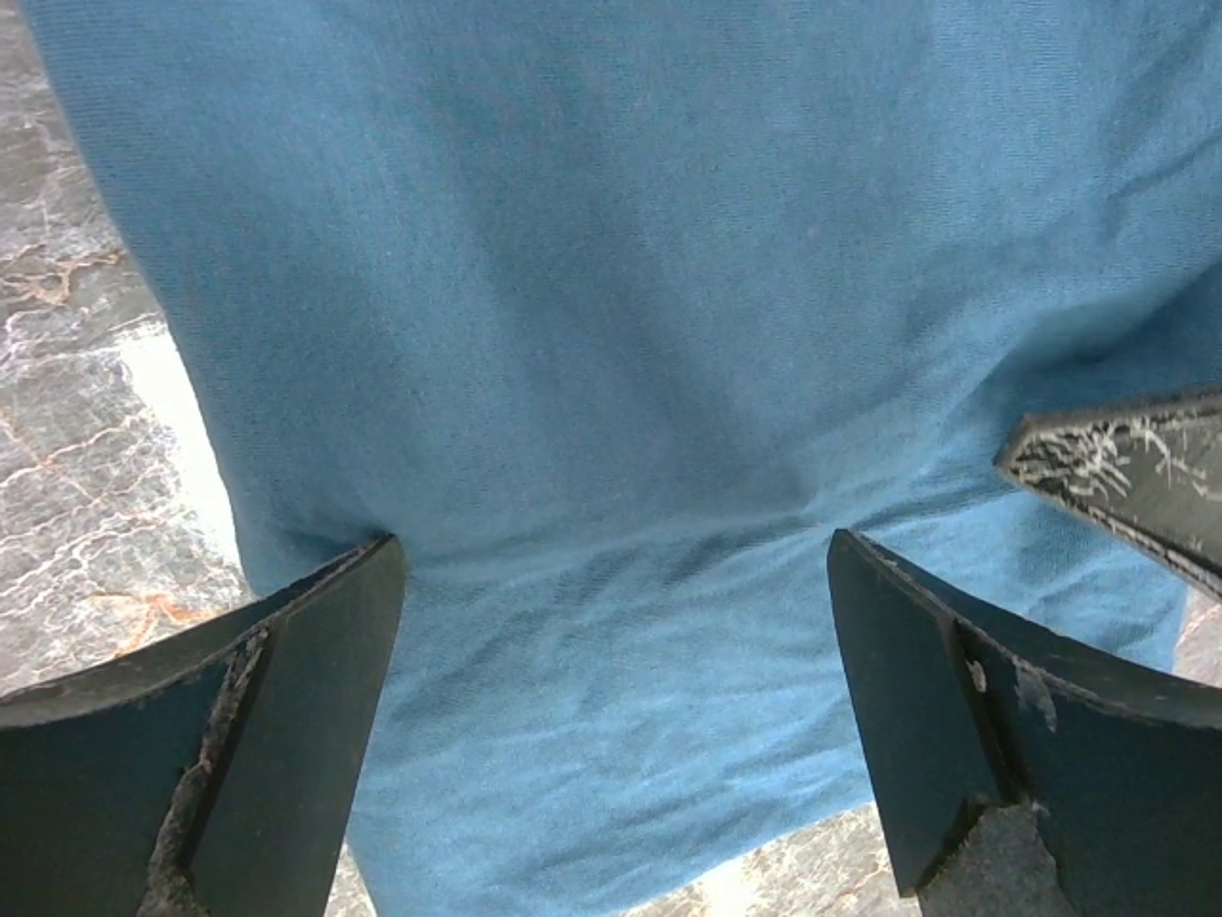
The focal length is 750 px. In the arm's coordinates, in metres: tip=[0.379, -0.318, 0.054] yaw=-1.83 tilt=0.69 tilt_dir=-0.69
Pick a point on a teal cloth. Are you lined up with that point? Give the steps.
Teal cloth: at (604, 300)
Going straight down, the gripper lands at: (591, 530)
Offset right in the image ≈ 0.002 m
Offset up in the image ≈ 0.048 m
Image right, in the arm's axes = (cos(yaw), sin(yaw)) = (cos(-1.83), sin(-1.83)) = (-0.256, -0.967)
Image up, in the arm's axes = (-sin(yaw), cos(yaw)) = (0.967, -0.256)
Move = offset right × image right + offset up × image up = 0.002 × (-0.256, -0.967) + 0.048 × (0.967, -0.256) = (0.046, -0.014) m
New position = tip + move = (0.379, -0.318) + (0.046, -0.014) = (0.425, -0.332) m
Distance to move = √(0.046² + (-0.014)²) = 0.048 m
Lined up (within 0.02 m)? 0.048 ≥ 0.02, so no
